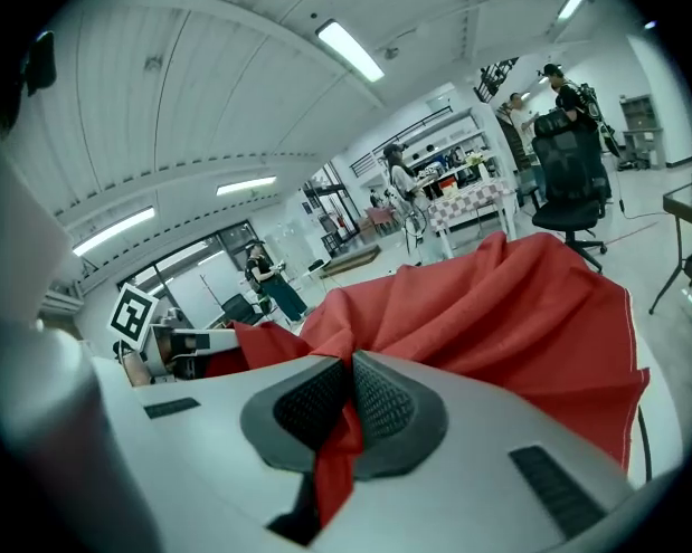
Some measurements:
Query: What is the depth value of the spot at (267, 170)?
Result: Approx. 2.95m
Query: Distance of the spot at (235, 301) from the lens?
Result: Approx. 2.94m
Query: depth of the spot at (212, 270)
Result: Approx. 3.36m
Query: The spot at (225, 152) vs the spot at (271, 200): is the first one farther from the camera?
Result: Nope
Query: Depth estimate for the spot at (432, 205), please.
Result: Approx. 1.55m
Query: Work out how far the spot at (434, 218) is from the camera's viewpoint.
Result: Approx. 1.58m
